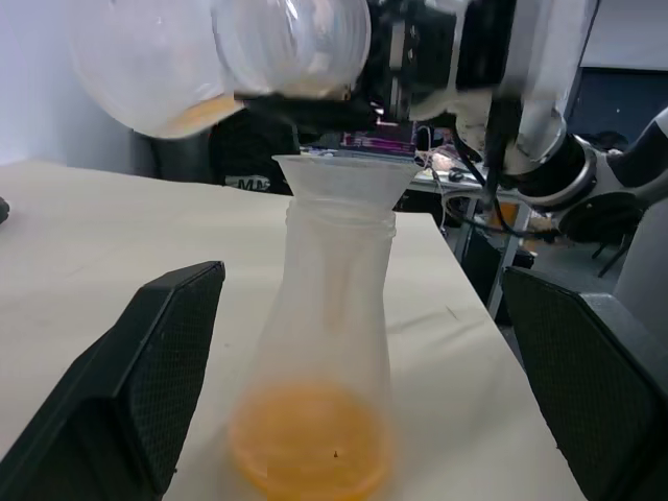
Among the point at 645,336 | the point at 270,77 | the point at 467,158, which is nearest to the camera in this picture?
the point at 645,336

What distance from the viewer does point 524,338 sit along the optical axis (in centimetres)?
8.8

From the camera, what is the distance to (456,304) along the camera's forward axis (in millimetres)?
391

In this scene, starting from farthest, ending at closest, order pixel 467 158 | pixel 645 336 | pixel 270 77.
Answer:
pixel 467 158 > pixel 270 77 > pixel 645 336

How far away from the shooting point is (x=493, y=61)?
0.536 ft

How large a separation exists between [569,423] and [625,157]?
1.091 ft

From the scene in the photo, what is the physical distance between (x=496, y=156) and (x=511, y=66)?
0.117 feet

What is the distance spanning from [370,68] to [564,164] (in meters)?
0.21

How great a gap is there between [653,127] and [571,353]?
332 millimetres

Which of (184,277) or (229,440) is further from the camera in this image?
(229,440)

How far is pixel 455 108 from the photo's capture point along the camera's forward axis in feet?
0.66

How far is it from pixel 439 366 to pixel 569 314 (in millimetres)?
229

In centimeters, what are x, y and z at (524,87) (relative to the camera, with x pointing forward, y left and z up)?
(16.1, -7.6, 6.5)

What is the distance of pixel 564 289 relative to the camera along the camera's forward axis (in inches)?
2.98

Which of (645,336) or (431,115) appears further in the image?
(431,115)

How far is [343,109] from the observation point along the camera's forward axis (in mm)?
172

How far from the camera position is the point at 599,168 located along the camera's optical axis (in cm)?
33.0

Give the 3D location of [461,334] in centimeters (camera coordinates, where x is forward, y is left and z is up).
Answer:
(33.9, -10.7, -6.9)

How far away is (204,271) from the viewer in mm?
88

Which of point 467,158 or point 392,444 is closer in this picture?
point 392,444

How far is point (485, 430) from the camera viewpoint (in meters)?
0.23

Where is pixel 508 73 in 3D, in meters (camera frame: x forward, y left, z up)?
(0.160, -0.069, 0.070)

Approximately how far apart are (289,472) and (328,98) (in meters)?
0.17
